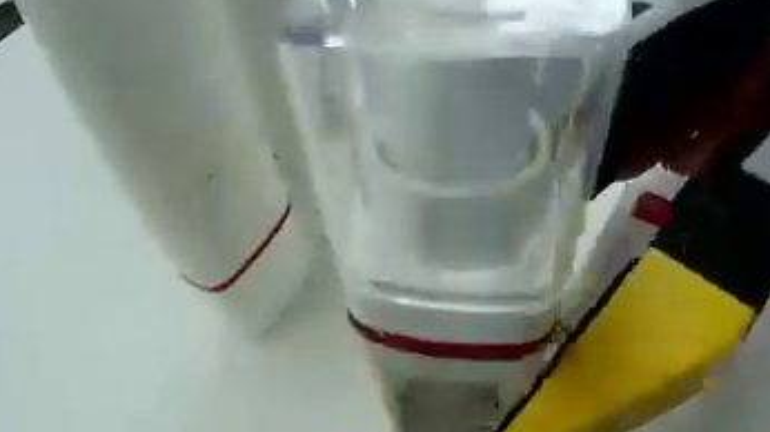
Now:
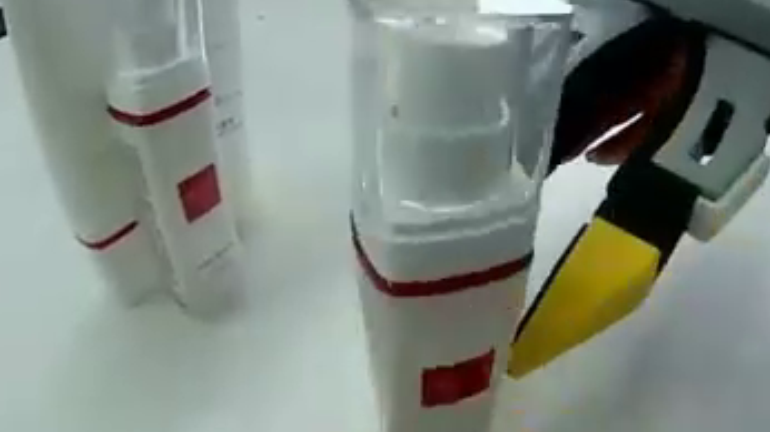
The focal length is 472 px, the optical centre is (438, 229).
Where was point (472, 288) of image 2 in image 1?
moved
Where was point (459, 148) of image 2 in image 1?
moved
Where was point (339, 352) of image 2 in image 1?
hidden
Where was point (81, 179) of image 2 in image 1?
[177, 219]
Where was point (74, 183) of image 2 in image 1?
[167, 225]
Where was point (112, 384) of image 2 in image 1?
out of view
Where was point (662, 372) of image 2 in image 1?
out of view
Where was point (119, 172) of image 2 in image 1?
[228, 201]
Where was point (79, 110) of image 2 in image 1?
[162, 135]
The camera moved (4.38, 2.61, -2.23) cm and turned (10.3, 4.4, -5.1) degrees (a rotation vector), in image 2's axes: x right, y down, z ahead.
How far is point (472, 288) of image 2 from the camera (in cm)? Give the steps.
In image 1: it moved, so can't triangulate
Estimated depth ≈ 8.0 cm
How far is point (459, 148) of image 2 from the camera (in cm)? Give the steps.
In image 1: it moved, so can't triangulate
Estimated depth ≈ 6.8 cm
